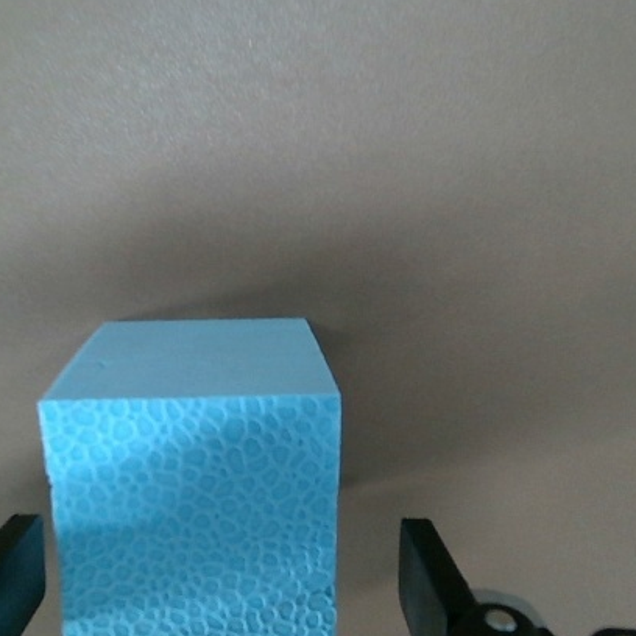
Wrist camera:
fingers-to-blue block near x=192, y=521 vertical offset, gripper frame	2.1 centimeters up
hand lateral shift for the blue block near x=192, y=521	0.4 centimeters left
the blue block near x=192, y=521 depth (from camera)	12.2 centimeters
